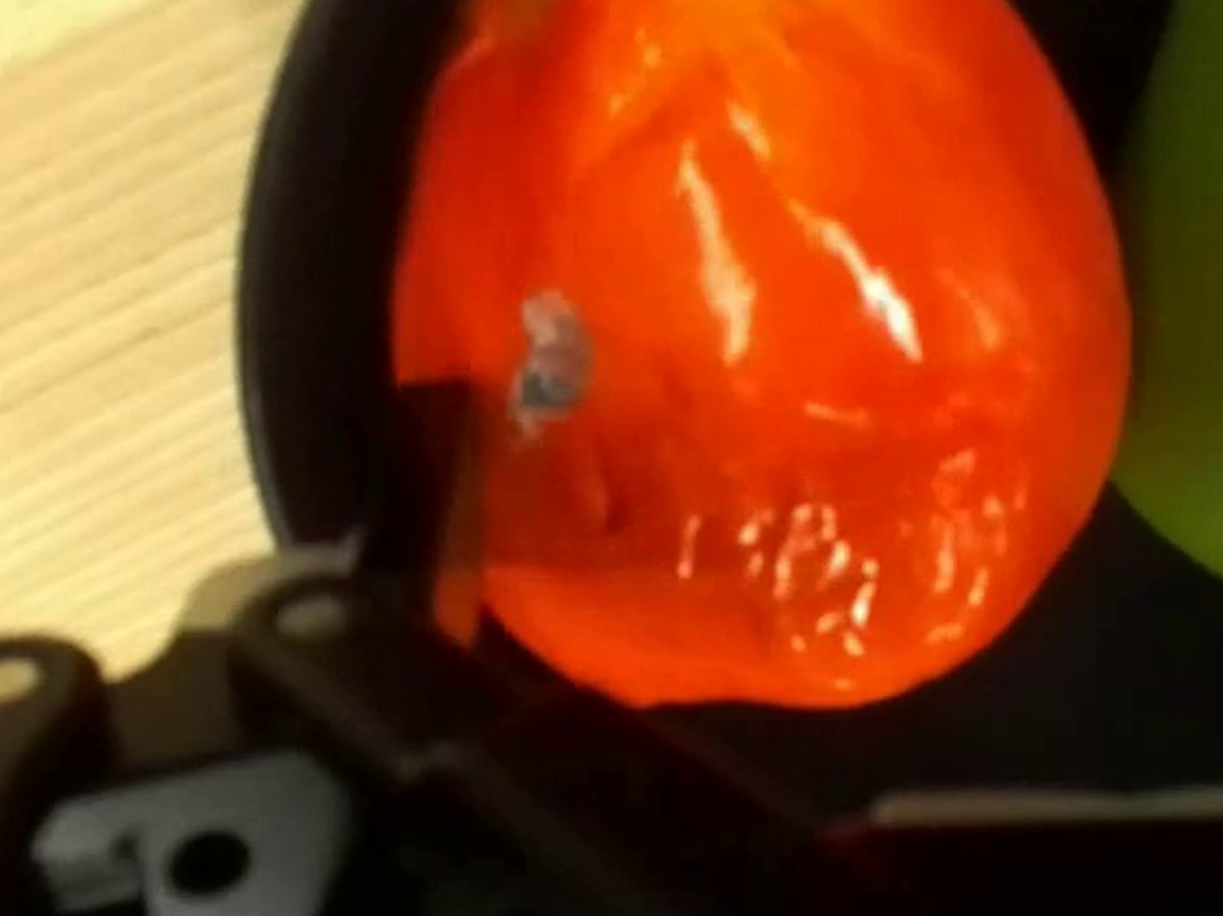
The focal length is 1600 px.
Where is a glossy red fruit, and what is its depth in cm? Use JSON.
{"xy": [760, 275], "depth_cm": 13.9}
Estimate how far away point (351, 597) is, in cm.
11.2
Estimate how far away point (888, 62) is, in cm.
14.3
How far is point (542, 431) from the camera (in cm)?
14.9
